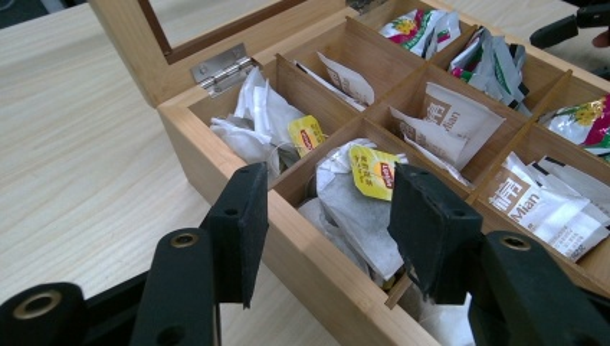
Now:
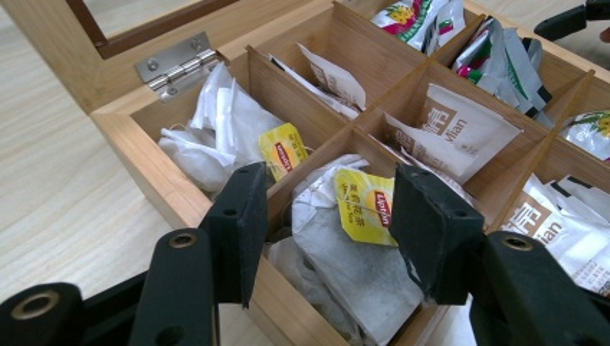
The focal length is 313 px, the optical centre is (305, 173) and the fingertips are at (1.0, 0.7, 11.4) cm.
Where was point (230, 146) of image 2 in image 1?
[267, 129]
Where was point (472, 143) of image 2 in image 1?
[465, 132]
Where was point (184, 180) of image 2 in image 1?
[232, 155]
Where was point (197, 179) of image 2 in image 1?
[241, 156]
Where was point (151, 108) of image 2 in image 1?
[203, 102]
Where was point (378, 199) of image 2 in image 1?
[383, 168]
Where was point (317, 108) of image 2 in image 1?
[333, 102]
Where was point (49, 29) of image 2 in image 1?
[135, 42]
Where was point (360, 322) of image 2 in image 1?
[369, 260]
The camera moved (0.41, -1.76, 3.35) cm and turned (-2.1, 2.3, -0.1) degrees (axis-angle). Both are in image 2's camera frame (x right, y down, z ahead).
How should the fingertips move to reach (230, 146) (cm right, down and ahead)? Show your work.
Same point in image 1: (267, 129)
Lens distortion: small
Without the rotation = (267, 129) rotated by (2.1, -2.3, 0.1) degrees = (254, 117)
Parallax in y = 117 − 146 = -29 px
Pixels from centre = 117 − 173 = -56 px
Depth = (focal length × move down − pixels from centre × move ahead) ÷ parallax = (313 × (-1.76) − (-56) × 3.35) ÷ (-29) = (-550.88 − (-187.6)) ÷ (-29) = -363.28 ÷ (-29) = 12.5 cm
Right of the camera = (x − centre x) × depth ÷ focal length = (230 − 305) × 12.5 ÷ 313 = -3.0 cm
Down from the camera = (y − centre y) × depth ÷ focal length = (146 − 173) × 12.5 ÷ 313 = -1.1 cm
From the fingertips = (right, down, depth) − fingertips = (-3.0, -1.1, 12.5) − (1.0, 0.7, 11.4) = (-4.0, -1.8, 1.1) cm
If I closed now, would that point be between the fingertips? no
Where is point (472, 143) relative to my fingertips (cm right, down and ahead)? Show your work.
Same point in image 1: (465, 132)
Lens distortion: small
Without the rotation = (465, 132) rotated by (2.1, -2.3, 0.1) degrees = (450, 121)
Parallax in x = 450 − 472 = -22 px
Pixels from centre = 450 − 305 = 145 px
Depth = (focal length × move right − pixels from centre × move ahead) ÷ parallax = (313 × 0.41 − 145 × 3.35) ÷ (-22) = (128.33 − 485.75) ÷ (-22) = -357.42 ÷ (-22) = 16.2 cm
Right of the camera = (x − centre x) × depth ÷ focal length = (472 − 305) × 16.2 ÷ 313 = 8.6 cm
Down from the camera = (y − centre y) × depth ÷ focal length = (143 − 173) × 16.2 ÷ 313 = -1.6 cm
From the fingertips = (right, down, depth) − fingertips = (8.6, -1.6, 16.2) − (1.0, 0.7, 11.4) = (7.6, -2.3, 4.8) cm
If I closed now, would that point be between the fingertips? no
